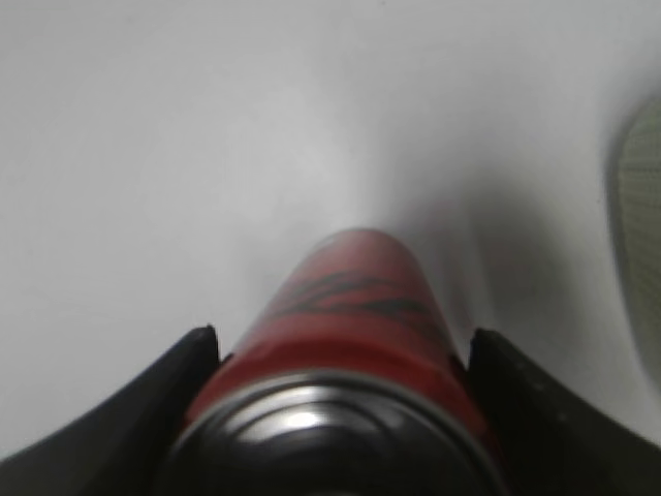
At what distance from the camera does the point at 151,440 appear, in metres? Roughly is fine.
0.08 metres
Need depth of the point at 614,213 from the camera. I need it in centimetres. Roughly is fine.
21 centimetres
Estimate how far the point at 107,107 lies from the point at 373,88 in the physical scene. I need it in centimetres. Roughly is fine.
11 centimetres
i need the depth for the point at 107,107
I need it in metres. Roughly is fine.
0.22 metres
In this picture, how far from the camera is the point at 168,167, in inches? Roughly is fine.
9 inches
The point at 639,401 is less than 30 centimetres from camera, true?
yes
